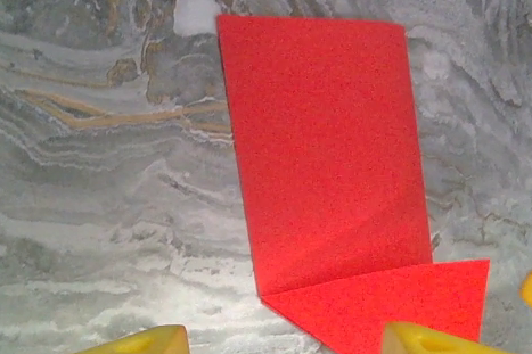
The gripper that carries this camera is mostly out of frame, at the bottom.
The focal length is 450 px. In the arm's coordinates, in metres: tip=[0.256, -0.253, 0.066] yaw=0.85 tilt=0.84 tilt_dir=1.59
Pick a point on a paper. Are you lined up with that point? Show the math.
Paper: at (329, 180)
Going straight down, the gripper lands at: (171, 308)
Gap right in the picture: about 0.066 m
Gap up in the picture: about 0.042 m
Picture right, in the arm's axes = (cos(yaw), sin(yaw)) = (cos(0.85), sin(0.85)) = (0.660, 0.751)
Picture up, in the arm's axes = (-sin(yaw), cos(yaw)) = (-0.751, 0.660)
Move = gap right * picture right + gap up * picture up = 0.066 * (0.660, 0.751) + 0.042 * (-0.751, 0.660) = (0.012, 0.077) m
New position = tip + move = (0.256, -0.253) + (0.012, 0.077) = (0.268, -0.176) m
Length of the move = sqrt(0.012^2 + 0.077^2) = 0.078 m
Lined up (within 0.02 m)? 0.078 >= 0.02, so no
